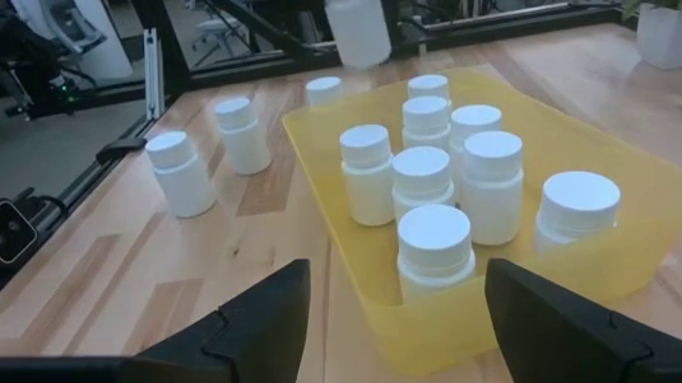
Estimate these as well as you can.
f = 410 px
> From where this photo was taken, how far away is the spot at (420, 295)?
Around 0.204 m
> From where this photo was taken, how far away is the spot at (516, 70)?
Around 0.550 m
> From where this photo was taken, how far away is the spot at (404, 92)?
Around 0.383 m
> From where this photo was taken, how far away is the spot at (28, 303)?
Around 0.327 m
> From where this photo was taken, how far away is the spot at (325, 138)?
Around 0.384 m
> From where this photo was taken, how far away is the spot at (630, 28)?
Around 0.616 m
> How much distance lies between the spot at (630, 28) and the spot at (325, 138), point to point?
Around 0.553 m
